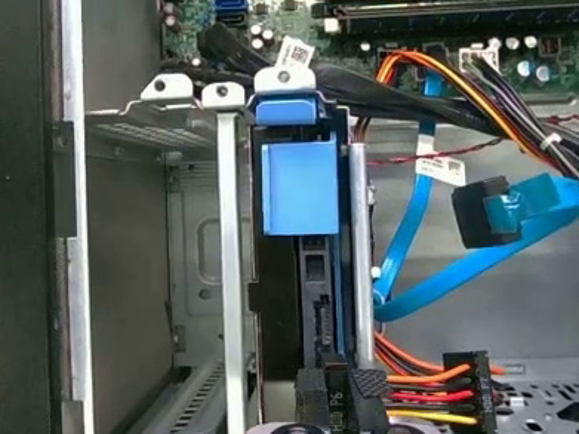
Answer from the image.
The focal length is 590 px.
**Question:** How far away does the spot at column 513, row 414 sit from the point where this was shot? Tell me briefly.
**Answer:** Roughly 27.5 cm from the viewpoint.

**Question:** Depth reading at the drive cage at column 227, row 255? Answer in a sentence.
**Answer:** It's 17.2 cm away.

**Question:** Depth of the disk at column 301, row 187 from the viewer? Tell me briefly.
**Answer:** About 16.6 cm.

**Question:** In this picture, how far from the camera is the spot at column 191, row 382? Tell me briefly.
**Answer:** About 27.9 cm from the camera.

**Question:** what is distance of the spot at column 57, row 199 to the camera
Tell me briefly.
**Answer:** 16.0 cm from the camera.

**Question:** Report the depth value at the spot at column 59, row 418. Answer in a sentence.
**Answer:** I'd estimate 16.2 cm.

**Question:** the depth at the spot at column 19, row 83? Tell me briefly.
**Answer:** Depth: 15.5 cm.

